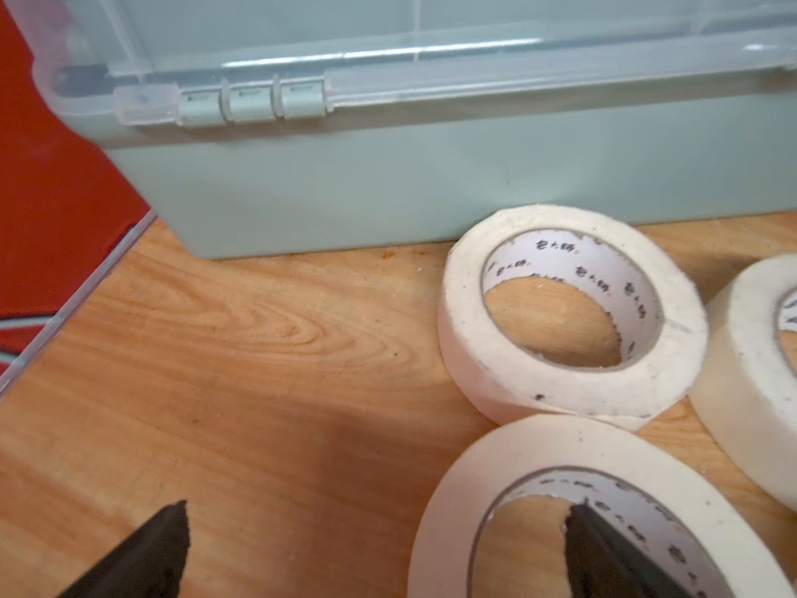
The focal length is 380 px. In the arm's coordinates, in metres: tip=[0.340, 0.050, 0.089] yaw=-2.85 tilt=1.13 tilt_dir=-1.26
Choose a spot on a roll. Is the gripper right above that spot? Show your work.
Roll: pixel (479, 508)
Where the gripper would land: (380, 560)
Gap right in the picture: about 0.036 m
Gap up in the picture: about 0.011 m
Picture right, in the arm's axes = (cos(yaw), sin(yaw)) = (cos(-2.85), sin(-2.85)) = (-0.958, -0.287)
Picture up, in the arm's axes = (-sin(yaw), cos(yaw)) = (0.287, -0.958)
Move = gap right * picture right + gap up * picture up = 0.036 * (-0.958, -0.287) + 0.011 * (0.287, -0.958) = (-0.031, -0.021) m
Goal = tip + move = (0.340, 0.050) + (-0.031, -0.021) = (0.309, 0.029) m
Length of the move = sqrt((-0.031)^2 + (-0.021)^2) = 0.037 m
Lined up (within 0.02 m)? 0.037 >= 0.02, so no
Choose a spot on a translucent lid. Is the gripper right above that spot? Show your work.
Translucent lid: pixel (410, 25)
Where the gripper would land: (380, 560)
Gap right in the picture: about 0.019 m
Gap up in the picture: about 0.143 m
Picture right, in the arm's axes = (cos(yaw), sin(yaw)) = (cos(-2.85), sin(-2.85)) = (-0.958, -0.287)
Picture up, in the arm's axes = (-sin(yaw), cos(yaw)) = (0.287, -0.958)
Move = gap right * picture right + gap up * picture up = 0.019 * (-0.958, -0.287) + 0.143 * (0.287, -0.958) = (0.023, -0.142) m
Goal = tip + move = (0.340, 0.050) + (0.023, -0.142) = (0.363, -0.092) m
Length of the move = sqrt(0.023^2 + (-0.142)^2) = 0.144 m
Lined up (within 0.02 m)? 0.144 >= 0.02, so no
